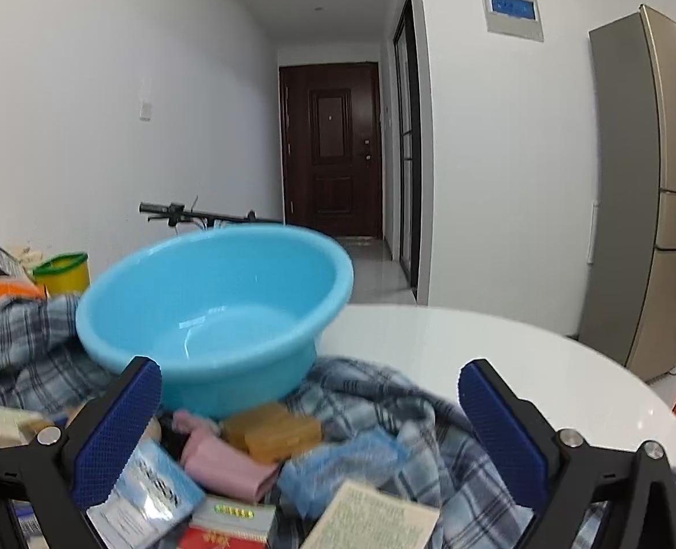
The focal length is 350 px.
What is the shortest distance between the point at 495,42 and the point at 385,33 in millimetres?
2211

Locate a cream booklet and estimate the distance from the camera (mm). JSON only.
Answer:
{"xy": [367, 540], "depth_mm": 147}

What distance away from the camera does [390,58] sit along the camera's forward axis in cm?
300.8

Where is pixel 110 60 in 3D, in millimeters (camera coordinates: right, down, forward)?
(-843, -806, 945)

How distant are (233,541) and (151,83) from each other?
1693 millimetres

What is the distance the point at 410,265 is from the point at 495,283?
1.243m

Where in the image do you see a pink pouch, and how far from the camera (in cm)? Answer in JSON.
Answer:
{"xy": [223, 465], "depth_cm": 21.9}

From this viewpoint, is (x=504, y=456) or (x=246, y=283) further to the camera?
(x=246, y=283)

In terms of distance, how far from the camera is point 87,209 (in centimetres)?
96.6

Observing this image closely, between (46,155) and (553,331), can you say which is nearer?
(46,155)

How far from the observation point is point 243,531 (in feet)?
0.589

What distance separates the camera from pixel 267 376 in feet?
0.983

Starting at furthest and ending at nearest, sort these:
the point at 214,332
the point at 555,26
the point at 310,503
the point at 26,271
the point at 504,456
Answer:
the point at 555,26 → the point at 26,271 → the point at 214,332 → the point at 310,503 → the point at 504,456

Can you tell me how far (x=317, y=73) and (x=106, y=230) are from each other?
357.0 centimetres

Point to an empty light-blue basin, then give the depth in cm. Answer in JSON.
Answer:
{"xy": [218, 310], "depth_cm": 49.2}

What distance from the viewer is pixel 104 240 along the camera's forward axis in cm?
108.1

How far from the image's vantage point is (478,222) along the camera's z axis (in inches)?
62.20

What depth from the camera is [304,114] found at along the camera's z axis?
12.931ft

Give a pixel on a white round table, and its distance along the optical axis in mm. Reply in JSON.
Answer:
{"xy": [511, 368], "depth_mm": 413}

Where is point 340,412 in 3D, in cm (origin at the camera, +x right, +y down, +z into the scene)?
(0.4, 11.9, 29.0)

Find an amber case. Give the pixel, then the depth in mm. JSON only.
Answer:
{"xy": [275, 431], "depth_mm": 269}

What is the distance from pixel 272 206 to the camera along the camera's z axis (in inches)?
145.94
